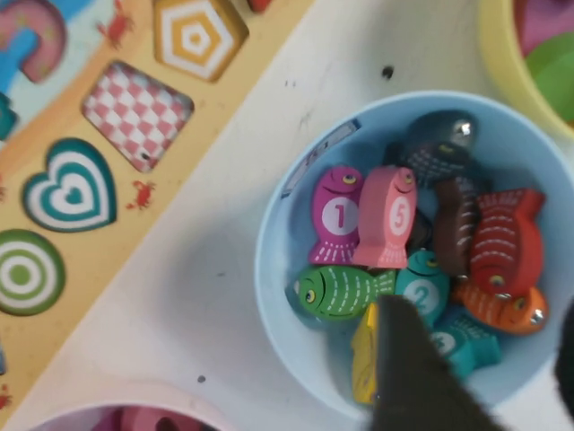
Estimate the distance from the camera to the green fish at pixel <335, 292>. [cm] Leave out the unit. 20.7
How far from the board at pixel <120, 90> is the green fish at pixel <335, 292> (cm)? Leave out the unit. 11.5
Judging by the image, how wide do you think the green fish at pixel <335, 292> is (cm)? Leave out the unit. 2.0
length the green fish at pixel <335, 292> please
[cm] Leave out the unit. 3.7
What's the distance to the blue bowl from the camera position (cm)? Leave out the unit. 18.9
